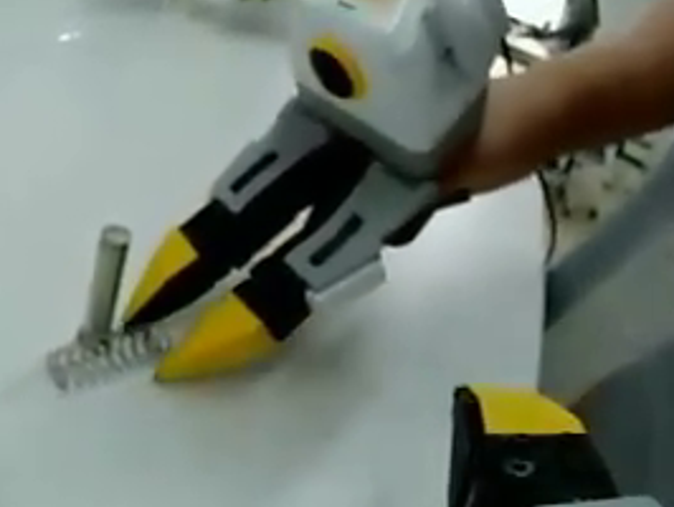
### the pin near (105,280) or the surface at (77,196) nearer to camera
The pin near (105,280).

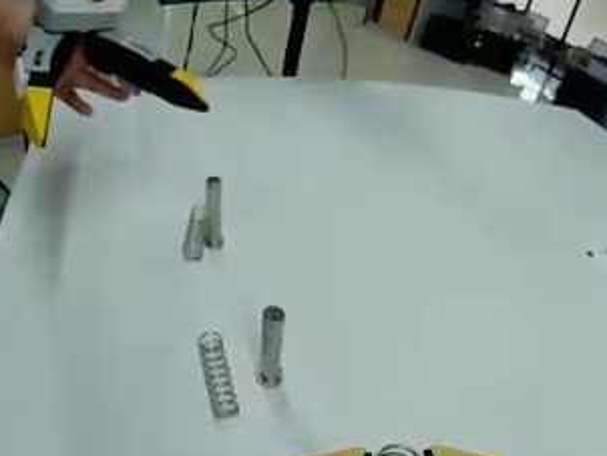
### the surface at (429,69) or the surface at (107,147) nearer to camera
The surface at (107,147).

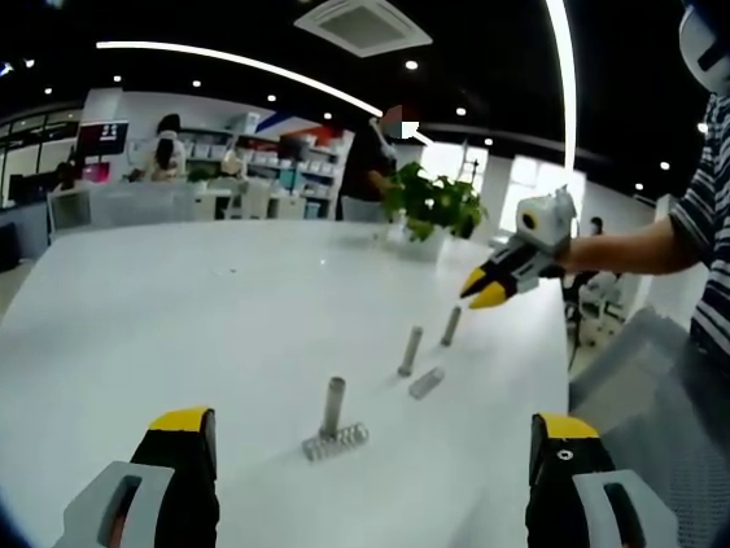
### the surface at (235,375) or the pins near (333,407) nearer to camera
The pins near (333,407).

